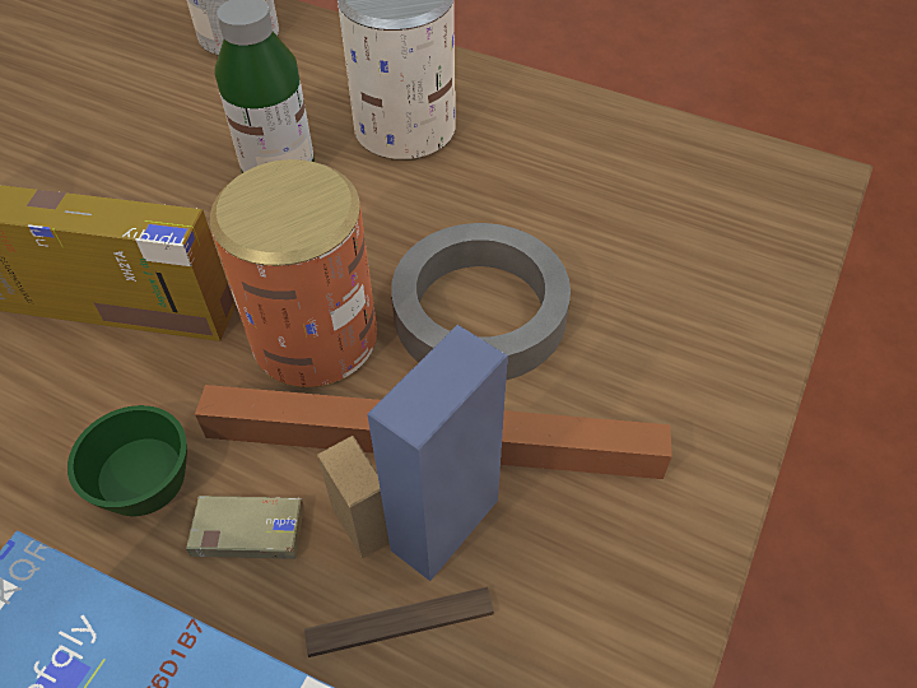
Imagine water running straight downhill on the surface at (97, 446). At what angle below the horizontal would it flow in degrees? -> 74°
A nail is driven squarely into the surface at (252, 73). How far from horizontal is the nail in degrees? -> 27°
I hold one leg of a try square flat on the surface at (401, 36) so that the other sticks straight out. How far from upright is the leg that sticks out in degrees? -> 90°
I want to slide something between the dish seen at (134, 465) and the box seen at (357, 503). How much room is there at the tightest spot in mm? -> 74 millimeters
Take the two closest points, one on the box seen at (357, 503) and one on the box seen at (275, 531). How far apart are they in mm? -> 15 millimeters
